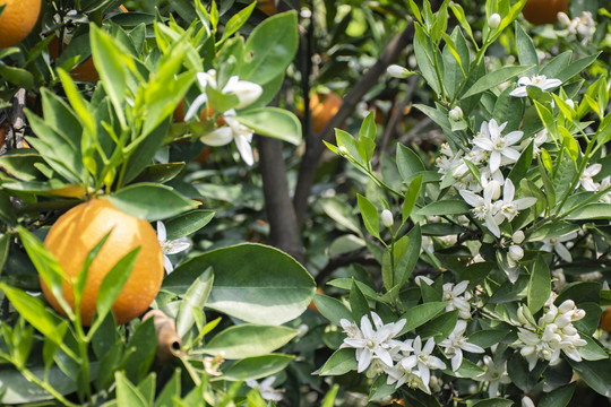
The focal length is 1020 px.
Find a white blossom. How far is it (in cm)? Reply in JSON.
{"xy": [230, 87], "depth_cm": 55.4}
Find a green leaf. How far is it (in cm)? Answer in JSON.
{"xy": [249, 283], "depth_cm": 61.3}
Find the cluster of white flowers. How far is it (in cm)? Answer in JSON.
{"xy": [490, 173], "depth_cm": 73.4}
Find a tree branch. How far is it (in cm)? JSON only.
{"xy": [341, 117], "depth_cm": 105.2}
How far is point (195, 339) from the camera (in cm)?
57.7
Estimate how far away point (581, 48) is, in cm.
101.5
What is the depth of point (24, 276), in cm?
58.7
